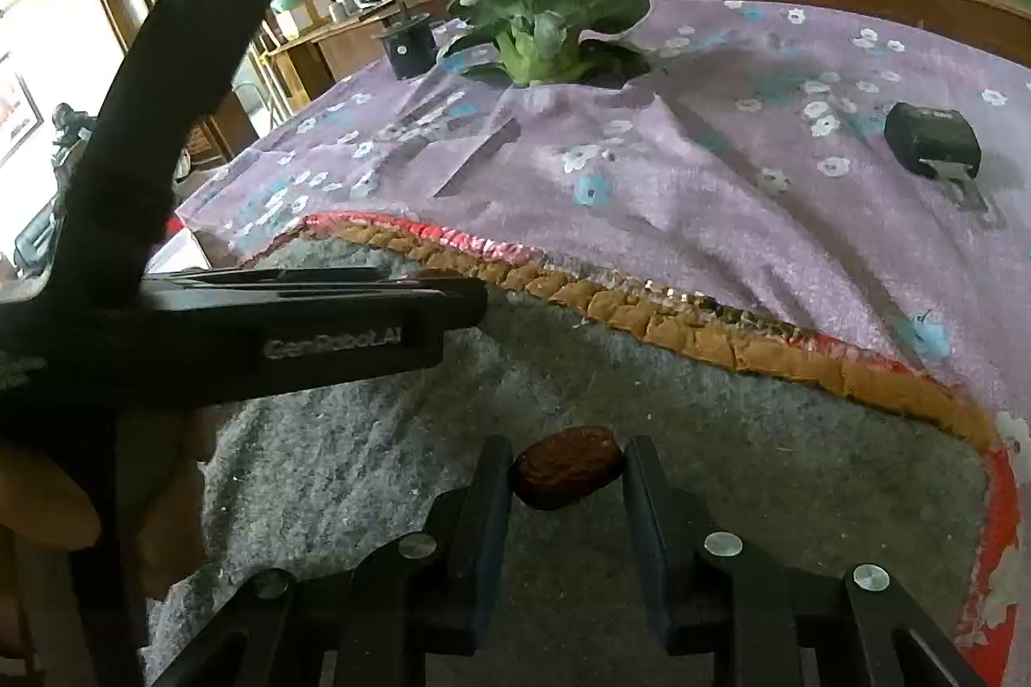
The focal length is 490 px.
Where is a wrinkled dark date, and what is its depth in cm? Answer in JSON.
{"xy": [567, 467], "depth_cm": 11.2}
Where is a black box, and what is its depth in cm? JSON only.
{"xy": [934, 140], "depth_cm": 18.6}
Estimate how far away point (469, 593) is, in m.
0.068
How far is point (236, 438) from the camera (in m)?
0.181
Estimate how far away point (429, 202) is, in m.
0.256
